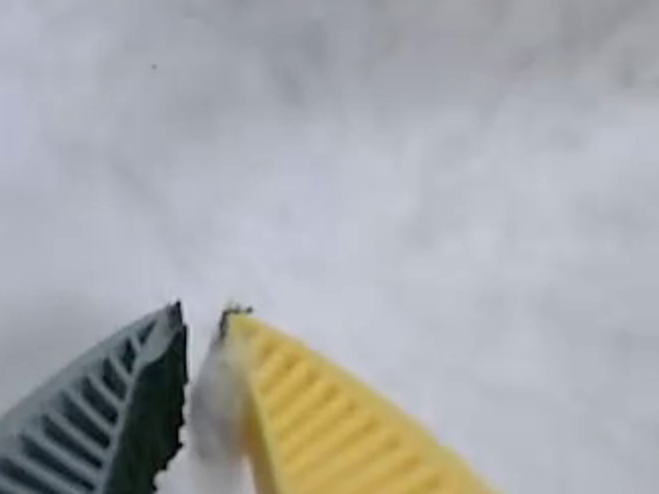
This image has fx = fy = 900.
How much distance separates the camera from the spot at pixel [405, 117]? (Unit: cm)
Its depth is about 18.5 cm.
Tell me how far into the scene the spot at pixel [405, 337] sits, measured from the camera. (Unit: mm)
I'd estimate 175 mm.
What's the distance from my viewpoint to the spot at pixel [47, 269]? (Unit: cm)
Somewhere near 18.1 cm.
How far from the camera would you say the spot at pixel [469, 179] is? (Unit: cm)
Its depth is about 18.2 cm.
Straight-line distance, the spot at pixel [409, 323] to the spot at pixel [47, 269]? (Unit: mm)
My estimate is 73 mm.
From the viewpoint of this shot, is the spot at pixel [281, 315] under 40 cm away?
yes
